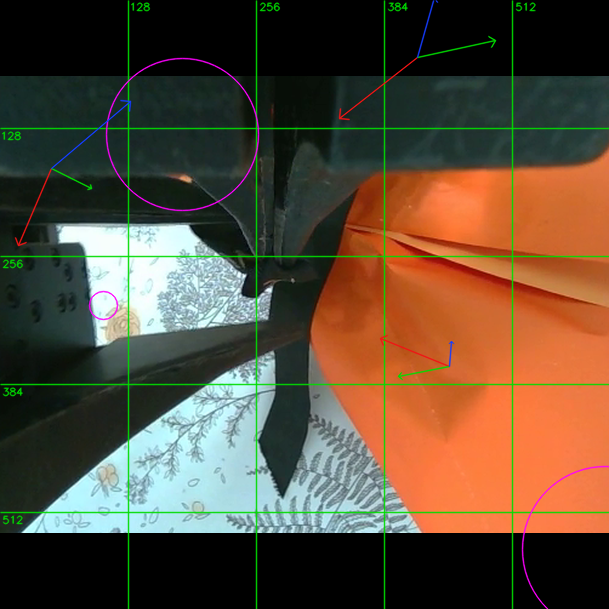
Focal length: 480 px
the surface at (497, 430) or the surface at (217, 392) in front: the surface at (497, 430)
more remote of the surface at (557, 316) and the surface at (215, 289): the surface at (215, 289)
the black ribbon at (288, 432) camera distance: 24.7 cm
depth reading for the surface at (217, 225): 17.2 cm
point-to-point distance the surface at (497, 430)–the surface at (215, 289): 16.5 cm
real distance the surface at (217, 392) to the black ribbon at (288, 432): 4.7 cm
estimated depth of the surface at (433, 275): 17.9 cm
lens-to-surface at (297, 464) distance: 24.5 cm
